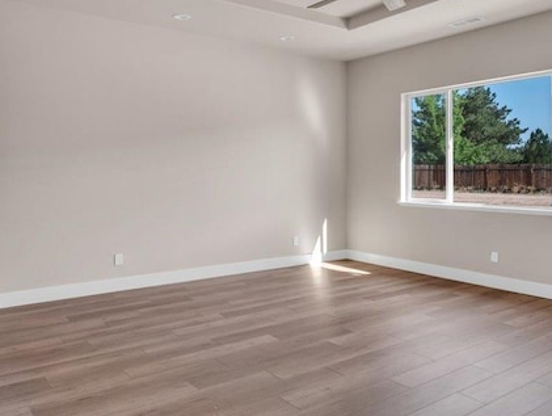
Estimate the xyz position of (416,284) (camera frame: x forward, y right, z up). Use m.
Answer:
(5.73, 1.61, -0.87)

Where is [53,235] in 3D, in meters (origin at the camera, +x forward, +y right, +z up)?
(4.70, -2.24, -0.27)

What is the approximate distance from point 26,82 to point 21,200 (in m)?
1.15

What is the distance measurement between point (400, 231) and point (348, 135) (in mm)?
1645

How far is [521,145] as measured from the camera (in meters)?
5.45

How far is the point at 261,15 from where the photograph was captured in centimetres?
486

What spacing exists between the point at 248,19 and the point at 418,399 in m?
3.92

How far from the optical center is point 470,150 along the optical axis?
19.5 ft

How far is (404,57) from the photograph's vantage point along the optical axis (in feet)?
20.9

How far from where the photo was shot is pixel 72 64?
4.71m

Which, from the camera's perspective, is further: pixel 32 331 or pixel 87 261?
pixel 87 261

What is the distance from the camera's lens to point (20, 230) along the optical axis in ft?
14.8

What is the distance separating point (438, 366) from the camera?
335 centimetres

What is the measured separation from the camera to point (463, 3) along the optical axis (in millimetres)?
4611

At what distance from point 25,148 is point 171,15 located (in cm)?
199

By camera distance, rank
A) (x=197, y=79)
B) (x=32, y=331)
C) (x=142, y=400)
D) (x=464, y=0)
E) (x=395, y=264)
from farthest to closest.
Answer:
(x=395, y=264) → (x=197, y=79) → (x=464, y=0) → (x=32, y=331) → (x=142, y=400)

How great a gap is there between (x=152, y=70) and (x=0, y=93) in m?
1.60

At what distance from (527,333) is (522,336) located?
0.31ft

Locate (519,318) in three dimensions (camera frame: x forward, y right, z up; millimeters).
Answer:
(4462, 2151, -965)

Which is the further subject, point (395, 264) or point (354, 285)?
point (395, 264)

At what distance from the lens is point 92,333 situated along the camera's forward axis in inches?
151

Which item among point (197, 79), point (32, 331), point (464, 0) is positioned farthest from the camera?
point (197, 79)

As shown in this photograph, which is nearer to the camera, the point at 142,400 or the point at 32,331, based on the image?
the point at 142,400
